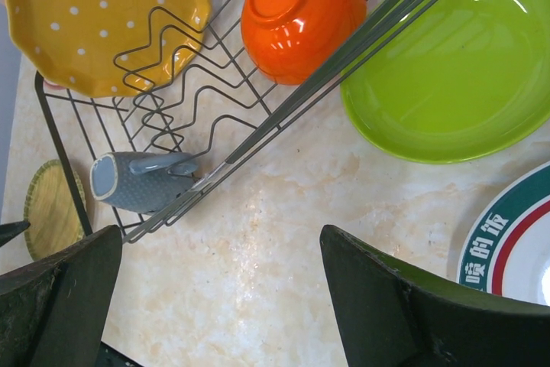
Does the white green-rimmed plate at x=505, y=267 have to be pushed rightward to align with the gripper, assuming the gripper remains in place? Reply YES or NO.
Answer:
NO
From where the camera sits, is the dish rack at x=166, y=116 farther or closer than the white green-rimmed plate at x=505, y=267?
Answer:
farther
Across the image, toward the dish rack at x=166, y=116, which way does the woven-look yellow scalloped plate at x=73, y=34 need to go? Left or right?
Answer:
right
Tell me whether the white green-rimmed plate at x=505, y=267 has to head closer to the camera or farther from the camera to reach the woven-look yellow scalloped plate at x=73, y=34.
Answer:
farther
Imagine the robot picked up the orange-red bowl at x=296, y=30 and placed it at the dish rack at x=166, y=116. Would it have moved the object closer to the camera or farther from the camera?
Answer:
farther
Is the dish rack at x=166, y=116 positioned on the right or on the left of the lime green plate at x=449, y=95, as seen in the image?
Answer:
left
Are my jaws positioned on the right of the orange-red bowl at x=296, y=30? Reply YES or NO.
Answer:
NO
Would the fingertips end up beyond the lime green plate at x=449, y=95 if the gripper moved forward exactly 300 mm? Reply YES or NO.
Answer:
YES
